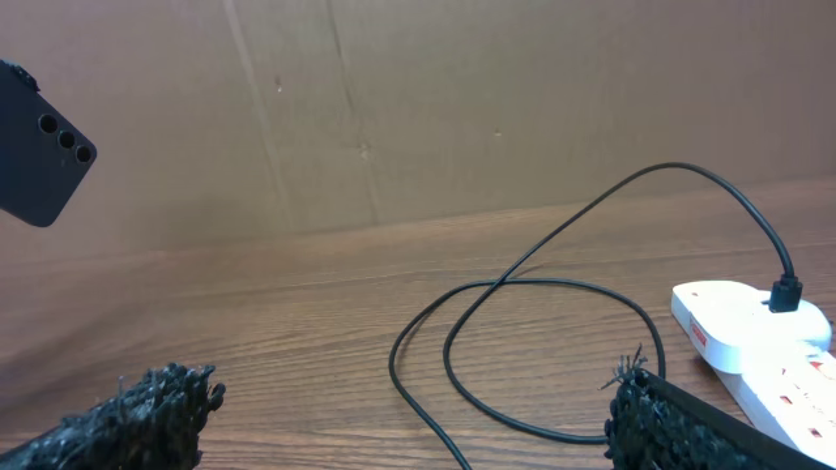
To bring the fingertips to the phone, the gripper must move 259mm to the left, 0mm up and 218mm forward.
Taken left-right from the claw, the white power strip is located 213mm to the right.
